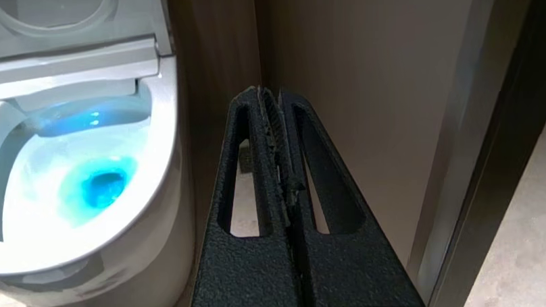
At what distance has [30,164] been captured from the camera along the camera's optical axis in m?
0.824

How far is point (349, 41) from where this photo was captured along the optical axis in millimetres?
442

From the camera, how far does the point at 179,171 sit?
69.2 centimetres

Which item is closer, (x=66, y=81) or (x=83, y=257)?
(x=83, y=257)

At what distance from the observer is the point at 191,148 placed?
1.213 metres

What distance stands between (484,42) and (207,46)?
3.259 feet

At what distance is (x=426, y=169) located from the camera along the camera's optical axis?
302 millimetres

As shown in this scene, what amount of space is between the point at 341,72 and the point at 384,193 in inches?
6.21

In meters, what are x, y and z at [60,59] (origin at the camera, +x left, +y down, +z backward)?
(0.404, -0.179, -0.789)

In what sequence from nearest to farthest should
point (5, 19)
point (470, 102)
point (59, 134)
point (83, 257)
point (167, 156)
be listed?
point (470, 102) < point (83, 257) < point (167, 156) < point (5, 19) < point (59, 134)

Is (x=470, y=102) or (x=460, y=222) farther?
(x=460, y=222)

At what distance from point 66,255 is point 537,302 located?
0.823m

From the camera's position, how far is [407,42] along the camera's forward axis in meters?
0.302

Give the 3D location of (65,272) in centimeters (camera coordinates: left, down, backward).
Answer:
(26.1, 15.1, -54.3)

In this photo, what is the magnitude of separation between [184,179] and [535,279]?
0.696 metres

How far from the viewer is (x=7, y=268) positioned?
1.710 feet

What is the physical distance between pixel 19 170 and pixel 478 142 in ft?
2.676

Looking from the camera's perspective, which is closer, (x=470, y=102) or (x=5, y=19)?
(x=470, y=102)

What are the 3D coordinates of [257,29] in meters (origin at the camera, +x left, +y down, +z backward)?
(0.042, -0.326, -1.128)

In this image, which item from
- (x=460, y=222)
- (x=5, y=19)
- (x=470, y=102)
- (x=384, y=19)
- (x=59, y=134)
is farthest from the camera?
(x=59, y=134)

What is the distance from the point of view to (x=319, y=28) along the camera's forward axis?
1.837 ft

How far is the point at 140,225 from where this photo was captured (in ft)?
1.951

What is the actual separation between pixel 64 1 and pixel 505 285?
1009 millimetres
